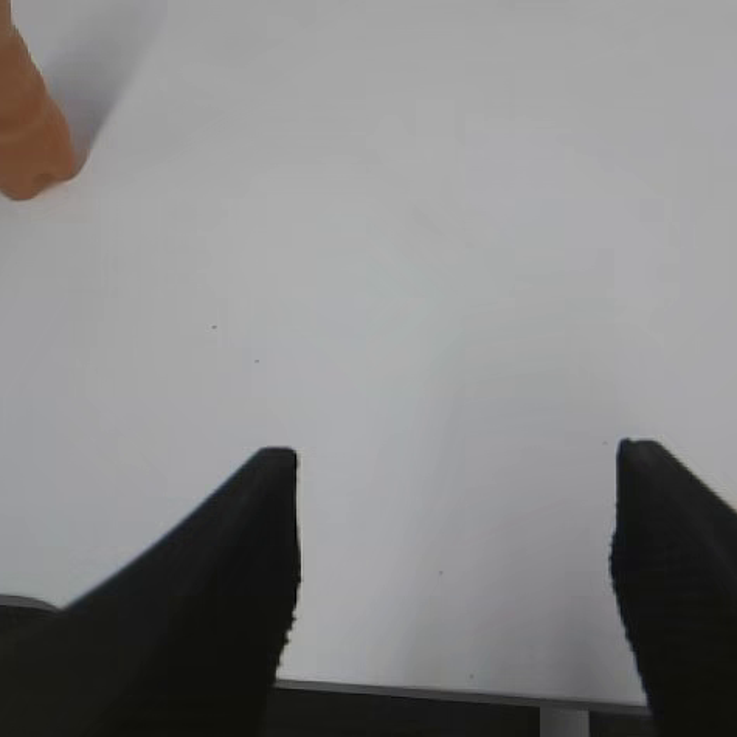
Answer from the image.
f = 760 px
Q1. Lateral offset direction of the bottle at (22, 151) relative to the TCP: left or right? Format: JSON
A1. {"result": "left"}

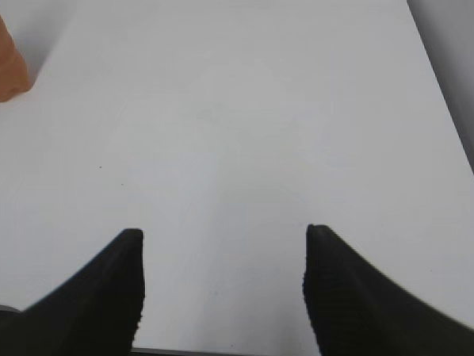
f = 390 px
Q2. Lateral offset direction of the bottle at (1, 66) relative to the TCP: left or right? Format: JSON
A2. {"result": "left"}

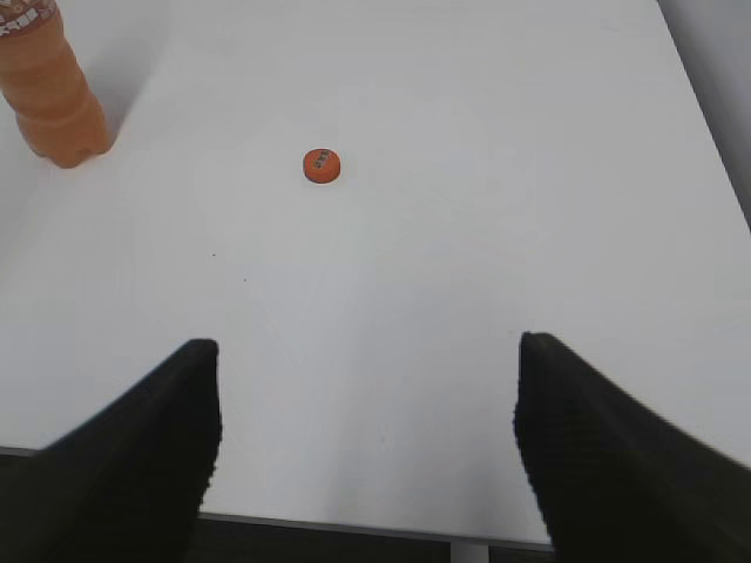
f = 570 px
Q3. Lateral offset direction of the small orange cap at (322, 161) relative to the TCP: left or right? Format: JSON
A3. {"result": "left"}

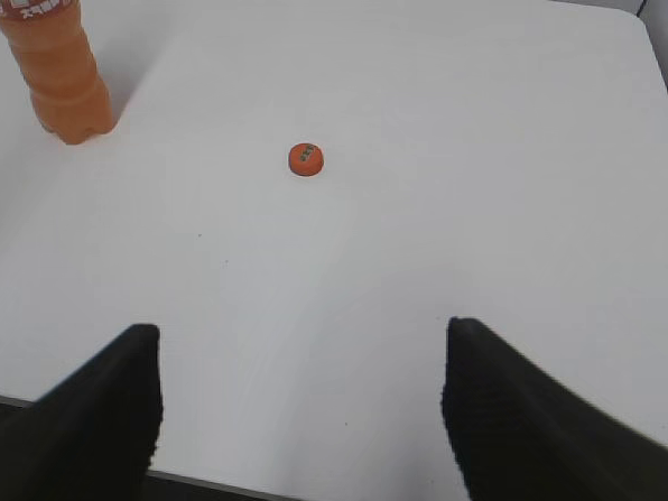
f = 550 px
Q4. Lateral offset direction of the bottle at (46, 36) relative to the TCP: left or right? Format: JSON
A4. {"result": "left"}

